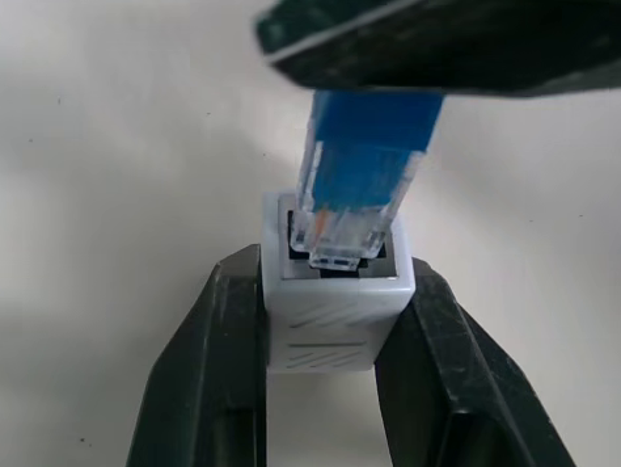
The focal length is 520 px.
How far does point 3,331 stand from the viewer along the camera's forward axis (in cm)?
9.6

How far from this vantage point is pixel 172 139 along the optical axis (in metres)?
0.11

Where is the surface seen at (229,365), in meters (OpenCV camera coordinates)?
(-0.010, 0.016, 0.064)

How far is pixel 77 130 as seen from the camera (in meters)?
0.11

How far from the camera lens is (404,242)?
0.255 feet

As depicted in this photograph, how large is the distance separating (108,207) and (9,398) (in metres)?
0.04

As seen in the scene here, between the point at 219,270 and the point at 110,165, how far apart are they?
4.4 centimetres

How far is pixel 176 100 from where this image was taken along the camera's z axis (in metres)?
0.11

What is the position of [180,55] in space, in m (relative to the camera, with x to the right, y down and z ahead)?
(-0.030, -0.040, 0.115)

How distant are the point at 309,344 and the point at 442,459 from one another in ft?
0.09

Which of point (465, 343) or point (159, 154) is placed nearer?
point (465, 343)

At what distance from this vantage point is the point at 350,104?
5.9cm

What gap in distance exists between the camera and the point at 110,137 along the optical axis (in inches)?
4.29

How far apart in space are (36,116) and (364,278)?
0.08m

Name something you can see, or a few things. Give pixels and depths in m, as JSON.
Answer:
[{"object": "white coupler", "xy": [334, 312], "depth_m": 0.077}]

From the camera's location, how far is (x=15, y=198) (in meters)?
0.10

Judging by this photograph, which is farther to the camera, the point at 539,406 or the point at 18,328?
the point at 18,328
